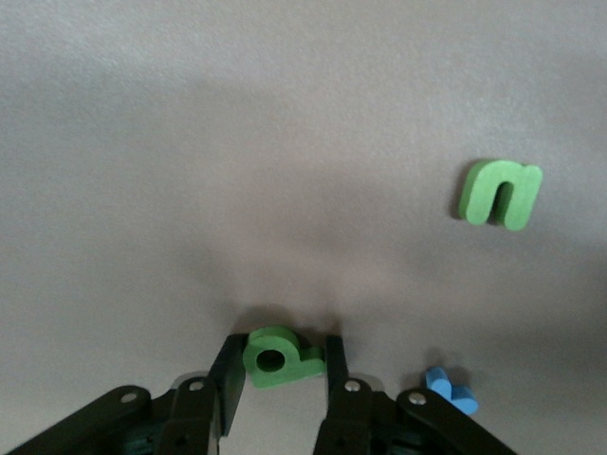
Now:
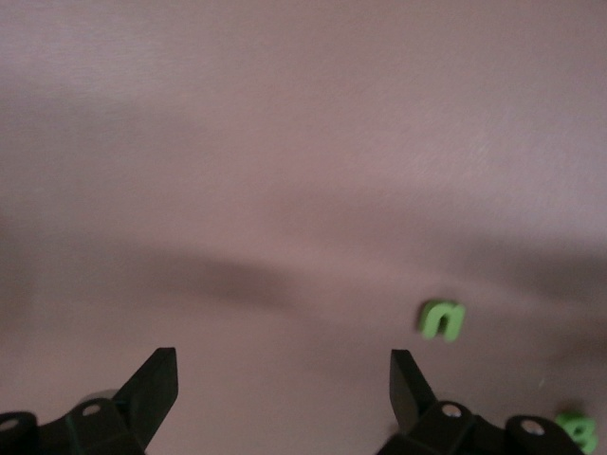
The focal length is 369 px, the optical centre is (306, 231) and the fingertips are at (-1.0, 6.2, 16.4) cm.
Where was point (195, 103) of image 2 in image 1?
out of view
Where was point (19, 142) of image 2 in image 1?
out of view
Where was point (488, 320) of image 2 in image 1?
[583, 199]
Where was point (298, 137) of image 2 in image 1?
out of view
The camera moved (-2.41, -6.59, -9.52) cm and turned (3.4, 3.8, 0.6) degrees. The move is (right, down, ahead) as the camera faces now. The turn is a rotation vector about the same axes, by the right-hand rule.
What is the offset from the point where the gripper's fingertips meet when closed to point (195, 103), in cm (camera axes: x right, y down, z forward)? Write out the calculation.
Match in image 1: out of view, so can't triangulate
Depth: about 20.0 cm
Right of the camera = (x - centre x) * depth / focal length = (195 - 306) * 20.0 / 369 = -6.0 cm
Down from the camera = (y - centre y) * depth / focal length = (103 - 231) * 20.0 / 369 = -6.9 cm
Offset = (right, down, depth) - fingertips = (-6.0, -6.9, 20.0) - (-1.0, 6.2, 16.4) = (-5.0, -13.1, 3.6) cm
If I closed now, would that point be between the fingertips? no
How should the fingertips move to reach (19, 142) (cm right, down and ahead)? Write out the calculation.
Match in image 1: out of view, so can't triangulate
Depth: about 20.1 cm
Right of the camera: about -15.8 cm
Down from the camera: about -4.9 cm
Offset = (right, down, depth) - fingertips = (-15.8, -4.9, 20.1) - (-1.0, 6.2, 16.4) = (-14.8, -11.1, 3.7) cm
If I closed now, would that point be between the fingertips? no
